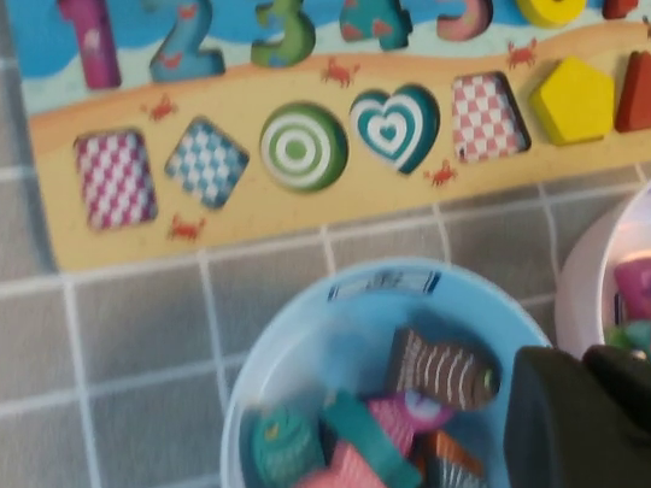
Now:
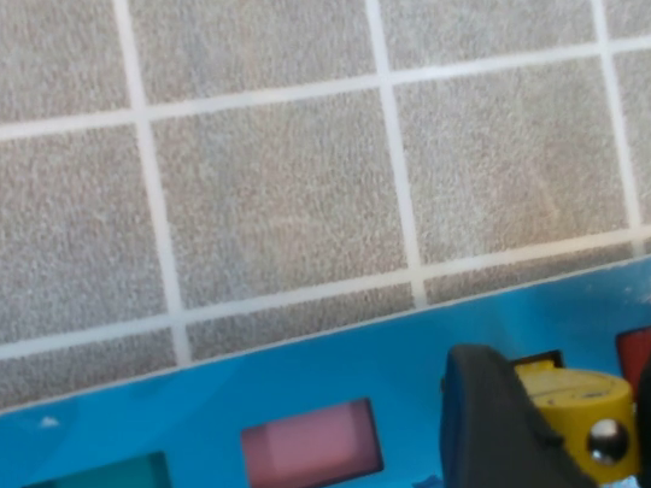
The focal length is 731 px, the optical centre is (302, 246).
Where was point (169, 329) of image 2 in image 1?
out of view
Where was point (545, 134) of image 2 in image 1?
out of view
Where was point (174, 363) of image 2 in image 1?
out of view
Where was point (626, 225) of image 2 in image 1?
out of view
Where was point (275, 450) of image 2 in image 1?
out of view
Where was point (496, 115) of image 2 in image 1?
out of view
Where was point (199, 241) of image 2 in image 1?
out of view
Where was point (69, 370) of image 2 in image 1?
out of view
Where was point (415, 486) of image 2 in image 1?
out of view
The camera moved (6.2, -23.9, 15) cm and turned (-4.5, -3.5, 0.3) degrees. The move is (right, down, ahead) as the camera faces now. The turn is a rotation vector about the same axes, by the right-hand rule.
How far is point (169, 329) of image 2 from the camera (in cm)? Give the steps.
Same point in image 1: out of view, so can't triangulate
Estimated depth ≈ 14.0 cm
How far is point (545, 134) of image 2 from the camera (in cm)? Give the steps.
Same point in image 1: out of view, so can't triangulate
Estimated depth ≈ 15.4 cm
